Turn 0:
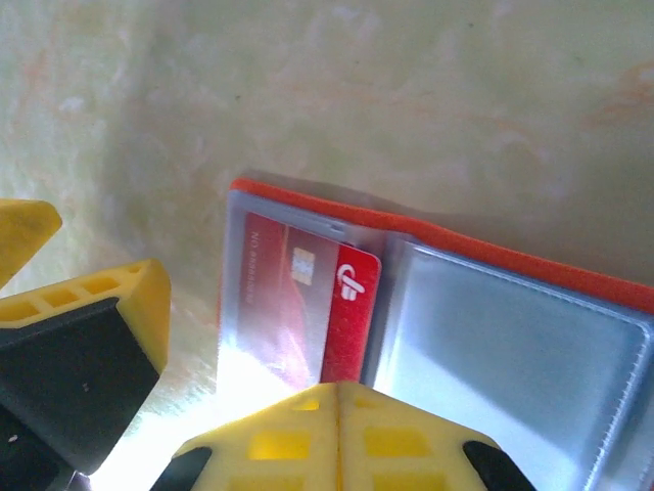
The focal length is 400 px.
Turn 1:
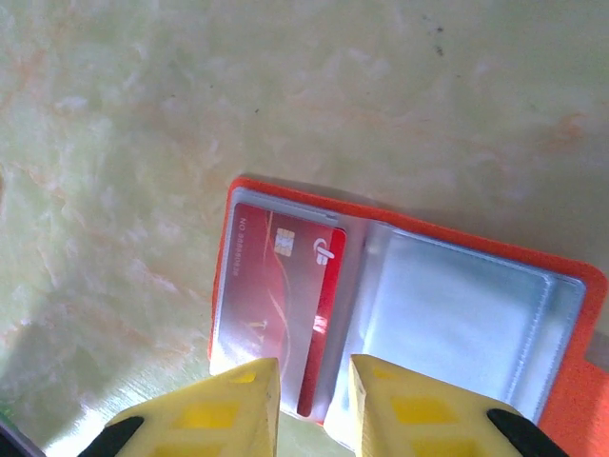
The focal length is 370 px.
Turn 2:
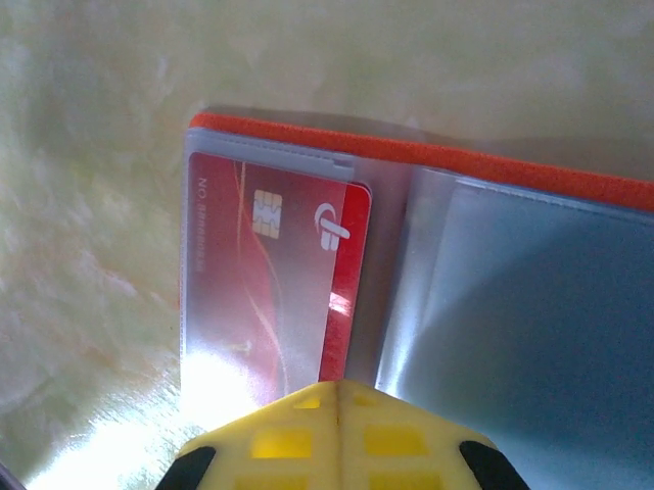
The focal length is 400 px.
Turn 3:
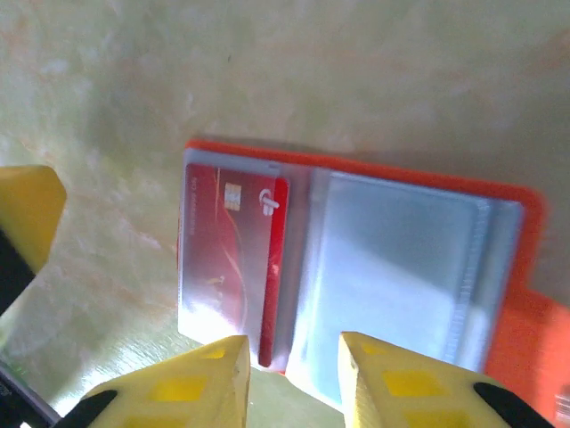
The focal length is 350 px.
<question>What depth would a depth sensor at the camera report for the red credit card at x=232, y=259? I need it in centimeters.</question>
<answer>approximately 15.6cm</answer>
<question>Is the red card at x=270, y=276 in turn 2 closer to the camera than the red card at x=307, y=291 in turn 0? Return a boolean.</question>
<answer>true</answer>
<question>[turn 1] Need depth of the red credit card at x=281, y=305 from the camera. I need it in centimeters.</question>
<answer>approximately 16.2cm</answer>
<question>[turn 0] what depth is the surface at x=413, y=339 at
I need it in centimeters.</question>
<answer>approximately 11.7cm</answer>
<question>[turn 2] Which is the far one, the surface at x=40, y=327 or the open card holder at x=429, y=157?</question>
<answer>the surface at x=40, y=327</answer>
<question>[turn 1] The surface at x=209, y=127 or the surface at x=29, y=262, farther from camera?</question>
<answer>the surface at x=29, y=262</answer>
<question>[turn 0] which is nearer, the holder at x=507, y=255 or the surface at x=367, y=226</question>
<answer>the holder at x=507, y=255</answer>
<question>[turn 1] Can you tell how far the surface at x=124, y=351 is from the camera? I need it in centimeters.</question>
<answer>approximately 23.0cm</answer>
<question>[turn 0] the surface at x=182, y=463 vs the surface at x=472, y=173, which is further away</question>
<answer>the surface at x=472, y=173</answer>
